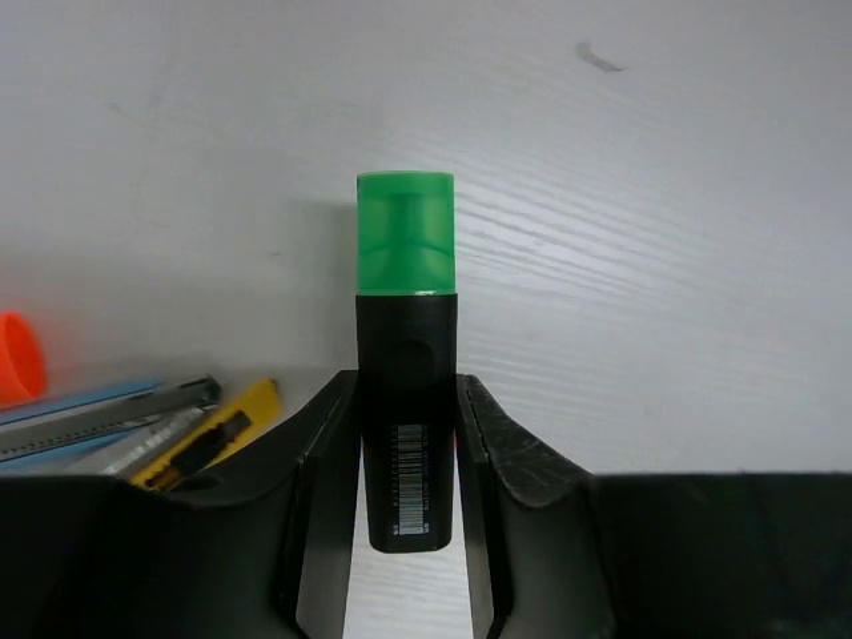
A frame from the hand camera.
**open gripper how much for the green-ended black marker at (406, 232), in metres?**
0.025 m

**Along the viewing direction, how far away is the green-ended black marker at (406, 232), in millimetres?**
129 mm

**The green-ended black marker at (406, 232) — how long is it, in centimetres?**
10.1 cm

